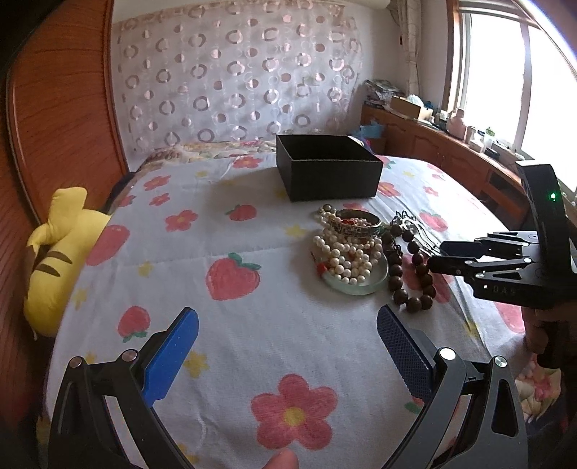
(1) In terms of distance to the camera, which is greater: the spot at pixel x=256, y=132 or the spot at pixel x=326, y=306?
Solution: the spot at pixel x=256, y=132
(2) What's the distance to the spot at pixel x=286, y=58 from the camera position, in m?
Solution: 1.447 metres
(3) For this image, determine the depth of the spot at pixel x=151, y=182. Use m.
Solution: 0.334 metres
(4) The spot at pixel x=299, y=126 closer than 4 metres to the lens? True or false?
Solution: true
